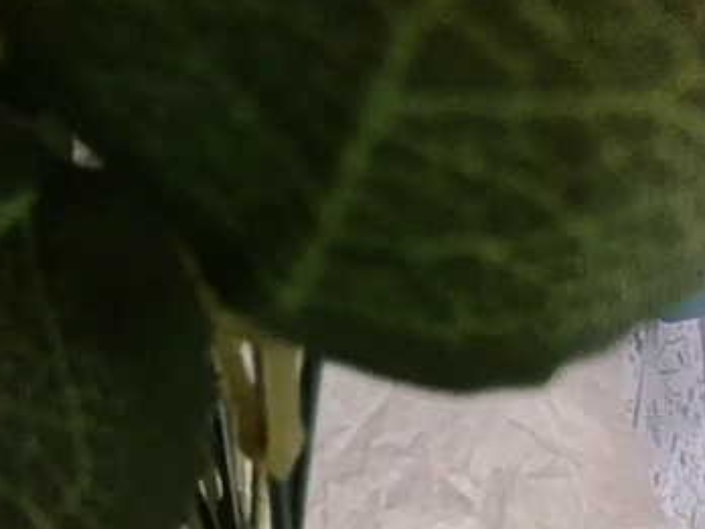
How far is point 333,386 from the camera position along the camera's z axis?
18.9cm

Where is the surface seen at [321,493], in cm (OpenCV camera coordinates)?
(-0.8, 6.1, 17.6)

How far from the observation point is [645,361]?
456 mm

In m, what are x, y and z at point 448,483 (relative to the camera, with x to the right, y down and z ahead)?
(0.032, 0.072, 0.219)

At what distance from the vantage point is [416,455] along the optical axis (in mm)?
210

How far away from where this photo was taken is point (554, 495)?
28.0cm

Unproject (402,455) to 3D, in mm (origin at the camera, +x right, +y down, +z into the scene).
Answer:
(16, 58, 204)

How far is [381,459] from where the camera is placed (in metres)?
0.197

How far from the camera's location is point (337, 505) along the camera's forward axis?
0.179 meters

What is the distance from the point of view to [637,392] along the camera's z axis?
431mm

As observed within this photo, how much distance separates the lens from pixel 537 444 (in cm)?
27.9

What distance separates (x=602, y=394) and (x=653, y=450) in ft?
0.453

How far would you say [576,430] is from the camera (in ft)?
1.044
